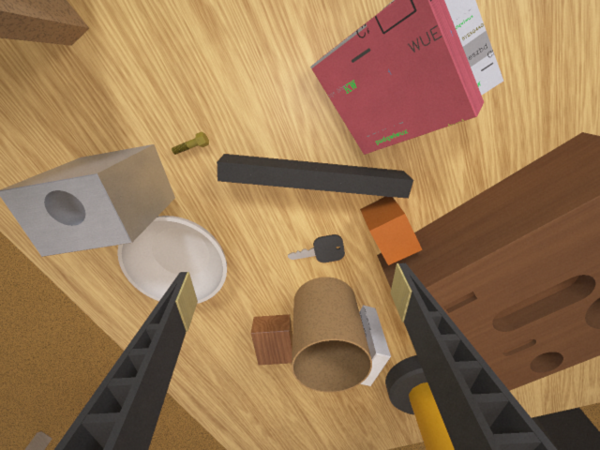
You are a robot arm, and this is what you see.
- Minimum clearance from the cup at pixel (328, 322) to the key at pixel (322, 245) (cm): 1.9
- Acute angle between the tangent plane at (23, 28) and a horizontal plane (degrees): 90
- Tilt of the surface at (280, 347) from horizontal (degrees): 0
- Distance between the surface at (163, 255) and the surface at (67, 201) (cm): 9.5
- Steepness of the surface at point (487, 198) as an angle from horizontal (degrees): 90
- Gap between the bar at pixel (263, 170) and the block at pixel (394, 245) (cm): 0.6
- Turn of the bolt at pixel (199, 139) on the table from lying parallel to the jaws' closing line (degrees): 20
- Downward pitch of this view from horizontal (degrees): 62
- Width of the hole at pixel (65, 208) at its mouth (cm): 2.3
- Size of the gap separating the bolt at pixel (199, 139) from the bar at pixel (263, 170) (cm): 1.2
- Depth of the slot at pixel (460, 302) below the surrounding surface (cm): 0.4
